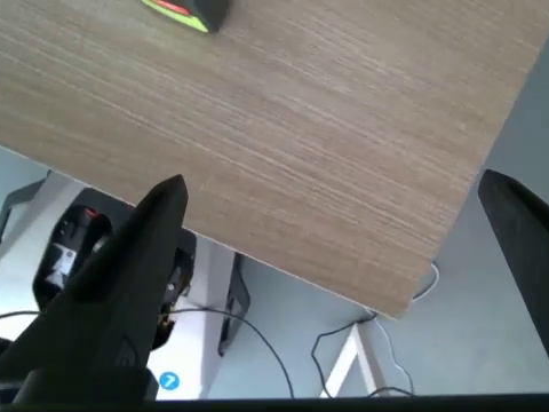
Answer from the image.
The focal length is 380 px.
In this picture, how far from the camera is the spot at pixel (181, 78)? Report lengths in cm. Leave out the unit. Answer: 28.2
How far is the spot at pixel (531, 234) from me, looking through this camera? Report lengths in cm. Leave out the unit. Answer: 9.3
The spot at pixel (519, 359) and the spot at pixel (333, 171): which of them is farther from the lens? Answer: spot at pixel (519, 359)
When you look at this picture and think about how far things are from the camera, which would you say is nearer, the spot at pixel (151, 22) or the spot at pixel (295, 354)? Answer: spot at pixel (151, 22)
distance from camera to the spot at pixel (82, 92)? Report lengths in cm. Leave out the unit. Answer: 28.8
